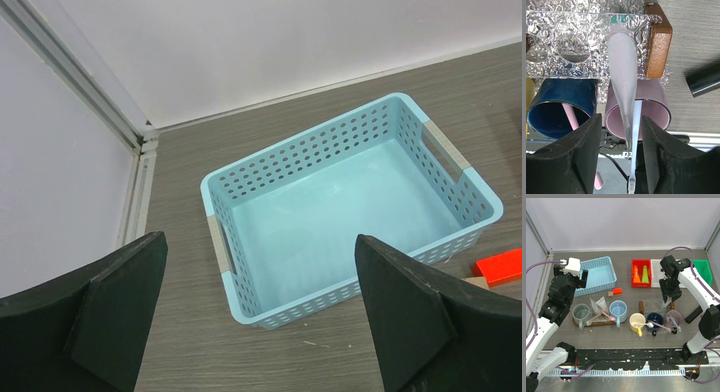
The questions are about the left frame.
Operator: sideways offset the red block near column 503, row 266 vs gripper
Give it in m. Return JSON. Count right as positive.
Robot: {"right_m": 0.256}
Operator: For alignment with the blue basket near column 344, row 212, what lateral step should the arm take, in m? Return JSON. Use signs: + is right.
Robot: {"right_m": 0.111}
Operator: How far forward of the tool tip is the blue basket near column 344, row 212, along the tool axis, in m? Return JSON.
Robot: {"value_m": 0.210}
